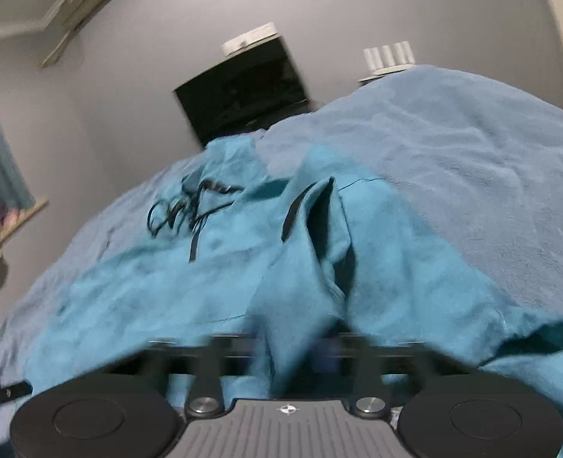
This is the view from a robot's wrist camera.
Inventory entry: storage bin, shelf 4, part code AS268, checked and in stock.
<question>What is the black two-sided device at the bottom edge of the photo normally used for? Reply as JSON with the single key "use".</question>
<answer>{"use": "gripping and picking up objects"}</answer>
<question>Looking at this photo, what's the depth of the spot at x=192, y=217? Report lengths in cm. Roughly is fine.</question>
<answer>Approx. 46 cm</answer>
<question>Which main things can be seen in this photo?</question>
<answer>A teal cloth item with dark cords, a grey-blue bed-like surface, a dark box-like object in the background, a pale wall and a black gripper are in view.</answer>
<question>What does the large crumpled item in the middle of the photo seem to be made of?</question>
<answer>It seems to be made of soft fabric.</answer>
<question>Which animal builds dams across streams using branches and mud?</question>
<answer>The beaver builds dams from branches and mud.</answer>
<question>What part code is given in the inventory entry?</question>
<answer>The part code is AS268.</answer>
<question>As seen in the photo, which lies farther from the camera: the blanket at x=476, y=171 or the point at x=204, y=29?</question>
<answer>The point at x=204, y=29</answer>
